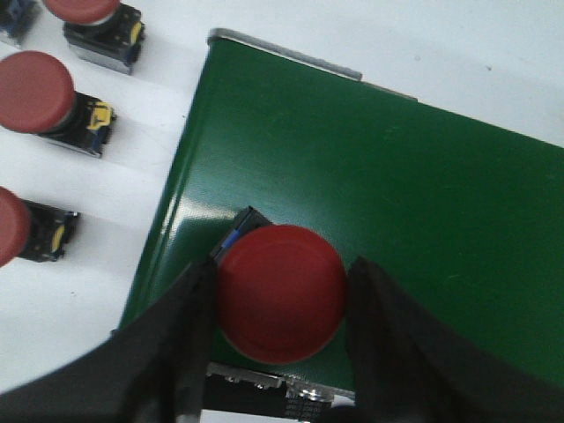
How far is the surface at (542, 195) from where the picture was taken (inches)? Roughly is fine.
9in
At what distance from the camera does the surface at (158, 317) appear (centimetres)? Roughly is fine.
9cm
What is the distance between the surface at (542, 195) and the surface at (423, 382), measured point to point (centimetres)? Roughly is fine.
20cm
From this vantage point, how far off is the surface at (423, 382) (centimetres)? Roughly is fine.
7cm
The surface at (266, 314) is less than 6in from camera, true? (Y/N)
Y
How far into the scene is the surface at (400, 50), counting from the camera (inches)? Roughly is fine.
12in
